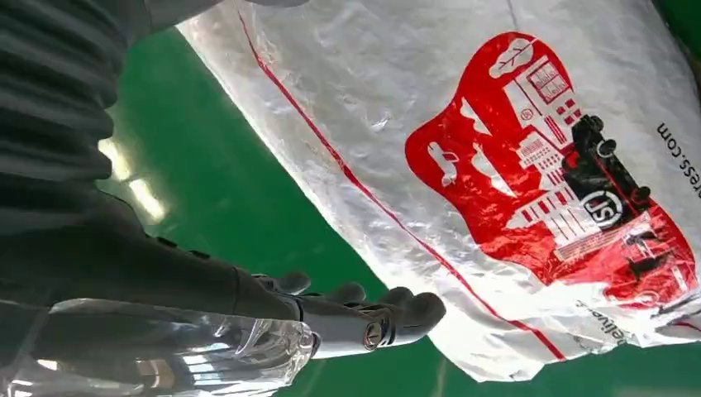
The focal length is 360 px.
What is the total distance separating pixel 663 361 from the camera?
24.8 centimetres
